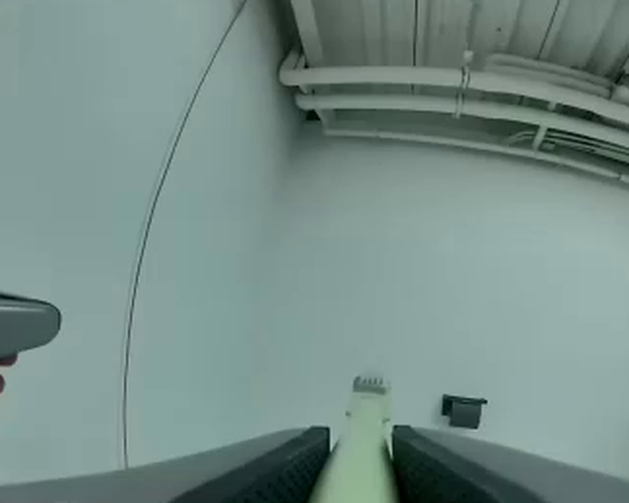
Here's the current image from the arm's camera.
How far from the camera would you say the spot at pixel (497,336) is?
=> around 1169 millimeters
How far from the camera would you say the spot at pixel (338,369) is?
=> around 1287 millimeters
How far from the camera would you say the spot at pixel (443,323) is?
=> around 1261 millimeters
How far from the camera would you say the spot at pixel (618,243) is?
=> around 1173 millimeters
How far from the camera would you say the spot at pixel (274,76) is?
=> around 1515 millimeters
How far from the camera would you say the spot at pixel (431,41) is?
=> around 1449 millimeters
